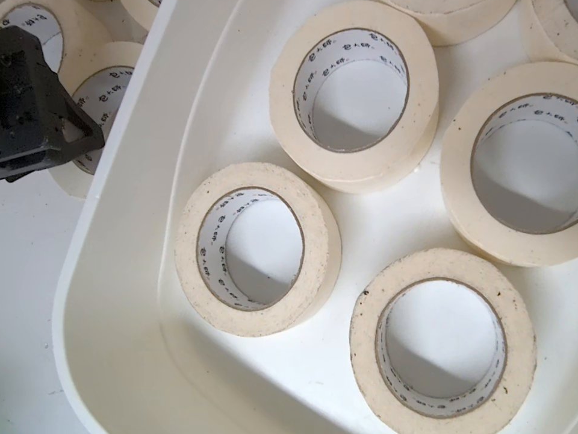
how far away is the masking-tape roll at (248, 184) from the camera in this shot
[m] The masking-tape roll at (248, 184) sits about 0.282 m away.
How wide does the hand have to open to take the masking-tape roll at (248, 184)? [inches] Best guess: 4.7 in.
